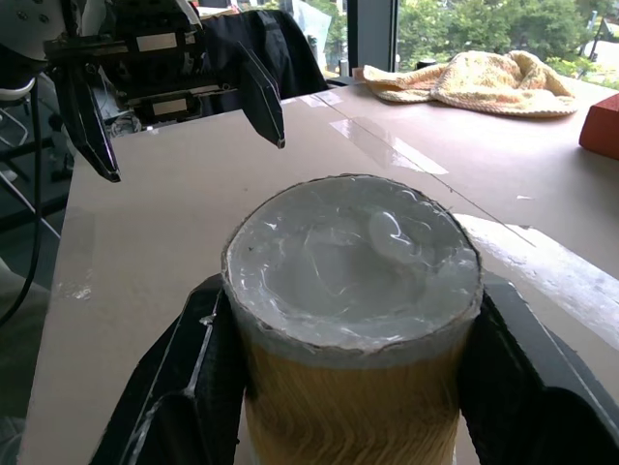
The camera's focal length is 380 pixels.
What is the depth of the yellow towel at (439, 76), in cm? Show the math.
Actual span: about 30.1 cm
Edge pixels: (364, 70), (566, 87)
Apparent span = sqrt((566 - 364)^2 + (87 - 70)^2) = 203 px
Distance from the camera = focal length * actual span / apparent span = 380 * 30.1 / 203 = 56.3 cm
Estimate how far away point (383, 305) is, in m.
0.069
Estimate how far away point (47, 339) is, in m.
0.276
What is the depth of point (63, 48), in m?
0.176
